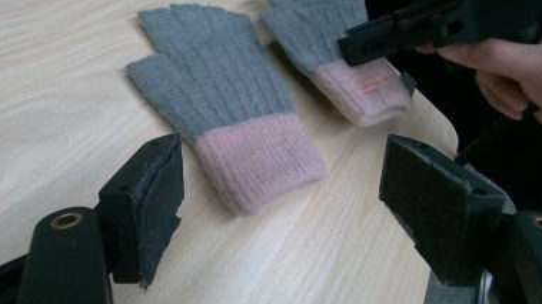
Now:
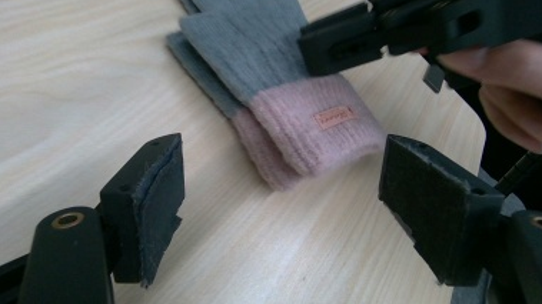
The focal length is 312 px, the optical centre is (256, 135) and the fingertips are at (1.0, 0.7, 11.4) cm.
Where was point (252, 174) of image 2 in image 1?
[216, 200]
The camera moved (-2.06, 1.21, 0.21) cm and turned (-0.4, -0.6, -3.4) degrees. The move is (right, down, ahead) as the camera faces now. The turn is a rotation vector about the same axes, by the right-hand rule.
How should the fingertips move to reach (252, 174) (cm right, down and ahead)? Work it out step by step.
Match in image 1: (216, 200)
Lens distortion: small
Without the rotation = (216, 200) rotated by (0.4, 0.6, 3.4) degrees = (216, 195)
Disparity in x = 216 - 252 = -36 px
Pixels from centre = 216 - 256 = -40 px
Depth = (focal length × move right - pixels from centre × move ahead) / disparity = (312 × (-2.06) - (-40) × 0.21) / (-36) = (-642.72 - (-8.4)) / (-36) = -634.32 / (-36) = 17.6 cm
Right of the camera = (x - centre x) × depth / focal length = (252 - 256) × 17.6 / 312 = -0.2 cm
Down from the camera = (y - centre y) × depth / focal length = (174 - 135) × 17.6 / 312 = 2.2 cm
From the fingertips = (right, down, depth) - fingertips = (-0.2, 2.2, 17.6) - (1.0, 0.7, 11.4) = (-1.2, 1.5, 6.2) cm
Between the fingers? no
